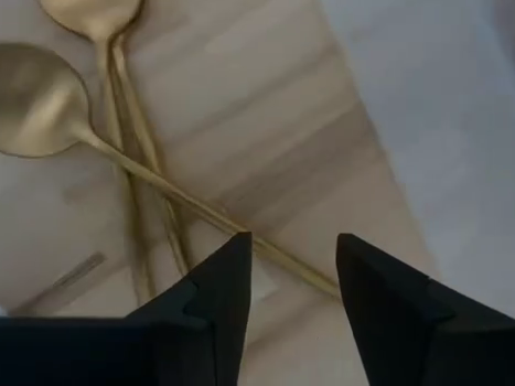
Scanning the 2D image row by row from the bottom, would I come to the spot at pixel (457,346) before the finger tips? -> yes
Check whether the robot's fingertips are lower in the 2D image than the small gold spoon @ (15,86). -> yes
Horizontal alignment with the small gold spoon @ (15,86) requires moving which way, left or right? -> left
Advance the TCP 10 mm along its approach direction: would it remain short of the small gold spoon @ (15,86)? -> yes
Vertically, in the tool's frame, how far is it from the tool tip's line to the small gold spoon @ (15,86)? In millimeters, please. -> up 48 mm
